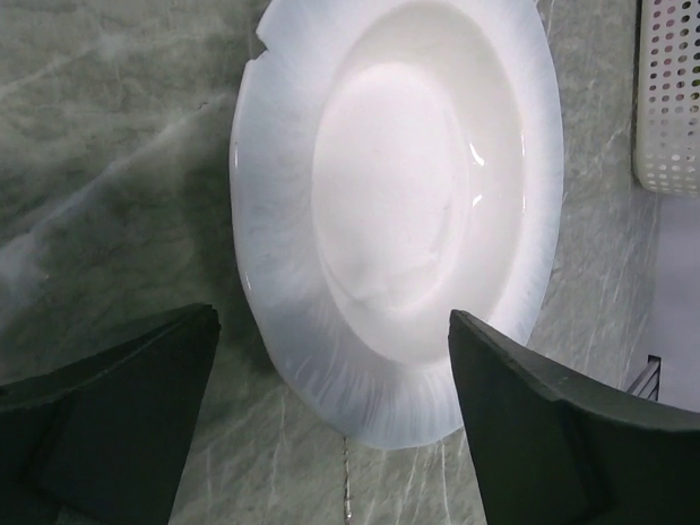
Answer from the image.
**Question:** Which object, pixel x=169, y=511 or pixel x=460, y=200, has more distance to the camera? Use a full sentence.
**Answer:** Of pixel x=169, y=511 and pixel x=460, y=200, the one farther from the camera is pixel x=460, y=200.

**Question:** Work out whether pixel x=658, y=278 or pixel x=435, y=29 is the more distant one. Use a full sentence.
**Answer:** When pixel x=658, y=278 and pixel x=435, y=29 are compared by camera distance, the farther is pixel x=658, y=278.

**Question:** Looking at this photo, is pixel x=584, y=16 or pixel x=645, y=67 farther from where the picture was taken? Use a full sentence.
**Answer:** Of pixel x=584, y=16 and pixel x=645, y=67, the one with the larger depth is pixel x=645, y=67.

